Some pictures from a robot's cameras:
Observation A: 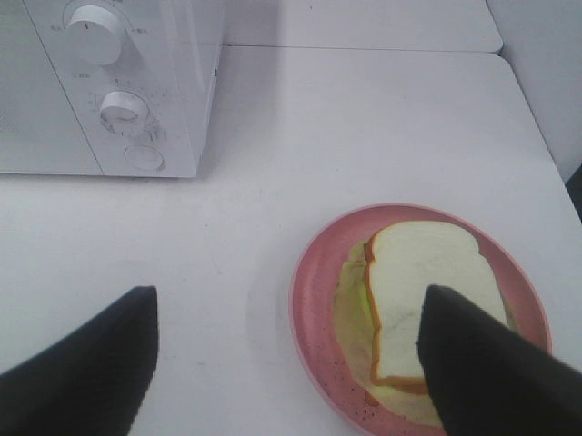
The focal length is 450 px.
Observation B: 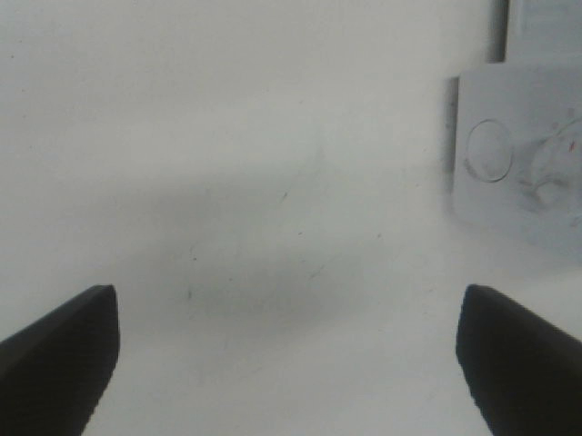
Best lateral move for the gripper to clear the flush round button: left.
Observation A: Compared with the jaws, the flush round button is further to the left in the image.
